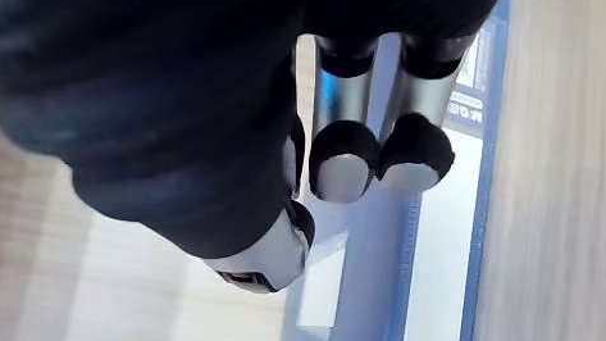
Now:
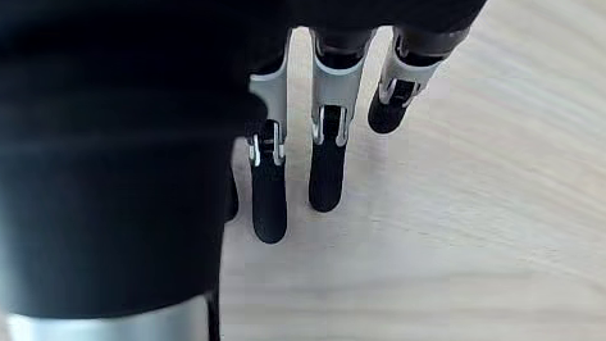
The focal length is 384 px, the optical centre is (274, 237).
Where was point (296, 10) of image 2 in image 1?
on the gripper
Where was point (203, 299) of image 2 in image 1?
on the gripper
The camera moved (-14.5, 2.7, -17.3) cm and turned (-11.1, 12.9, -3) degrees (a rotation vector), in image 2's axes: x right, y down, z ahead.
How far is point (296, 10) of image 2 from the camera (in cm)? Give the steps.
In image 1: it moves with the camera, so can't triangulate
Estimated depth ≈ 6.6 cm
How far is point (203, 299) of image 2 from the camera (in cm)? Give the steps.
In image 1: it moves with the camera, so can't triangulate
Estimated depth ≈ 5.5 cm
